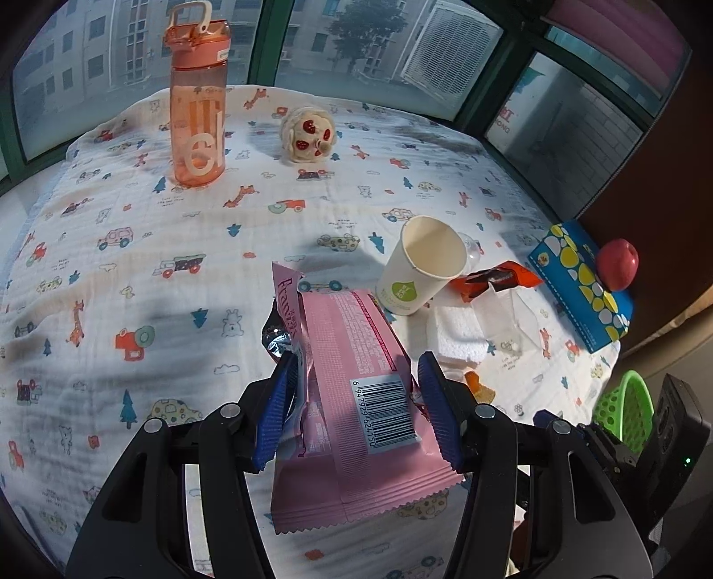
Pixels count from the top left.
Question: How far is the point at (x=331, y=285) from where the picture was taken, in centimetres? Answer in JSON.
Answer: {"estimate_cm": 27.5}

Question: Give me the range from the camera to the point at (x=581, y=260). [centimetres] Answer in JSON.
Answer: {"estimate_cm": 33.0}

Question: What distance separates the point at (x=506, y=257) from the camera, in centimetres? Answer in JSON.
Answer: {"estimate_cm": 40.3}

